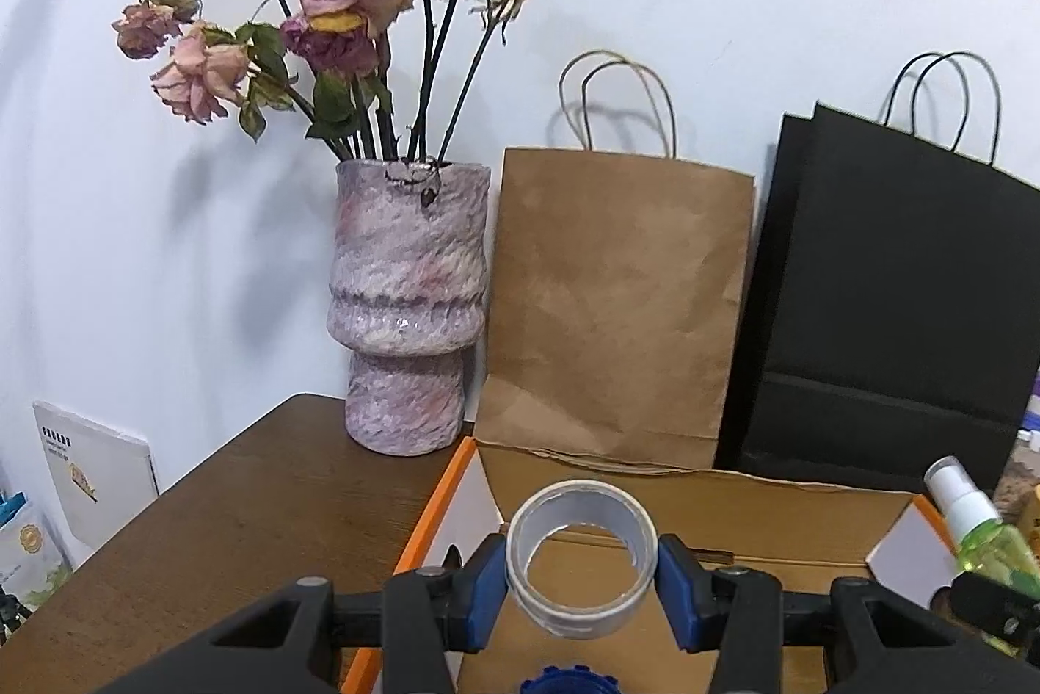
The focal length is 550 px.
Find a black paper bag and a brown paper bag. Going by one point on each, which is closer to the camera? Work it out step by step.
Black paper bag: pixel (907, 275), depth ≈ 35.1 cm
Brown paper bag: pixel (617, 255), depth ≈ 42.4 cm
Compare the depths: 35.1 < 42.4
Closer to the camera: black paper bag
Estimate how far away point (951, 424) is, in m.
0.384
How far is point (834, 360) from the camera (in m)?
0.382
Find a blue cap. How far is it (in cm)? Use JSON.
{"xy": [556, 682], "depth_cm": 24.5}
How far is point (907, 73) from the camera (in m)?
0.377
